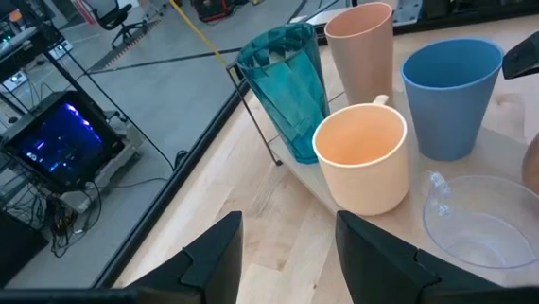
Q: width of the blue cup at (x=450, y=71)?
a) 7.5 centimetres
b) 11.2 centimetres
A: a
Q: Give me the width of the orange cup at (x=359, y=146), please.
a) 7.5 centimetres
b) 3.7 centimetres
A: a
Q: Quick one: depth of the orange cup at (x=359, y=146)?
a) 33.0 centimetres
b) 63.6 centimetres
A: a
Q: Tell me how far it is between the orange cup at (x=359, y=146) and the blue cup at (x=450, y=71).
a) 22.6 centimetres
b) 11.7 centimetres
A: b
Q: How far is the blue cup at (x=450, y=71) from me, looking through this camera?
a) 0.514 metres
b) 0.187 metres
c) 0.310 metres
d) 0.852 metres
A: c
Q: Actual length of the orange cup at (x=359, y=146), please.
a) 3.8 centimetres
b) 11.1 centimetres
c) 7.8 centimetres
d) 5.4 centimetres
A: b
